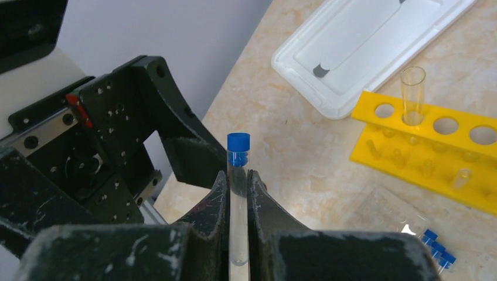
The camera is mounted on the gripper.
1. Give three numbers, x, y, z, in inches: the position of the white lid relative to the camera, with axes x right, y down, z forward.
[8.0, -7.5, 17.8]
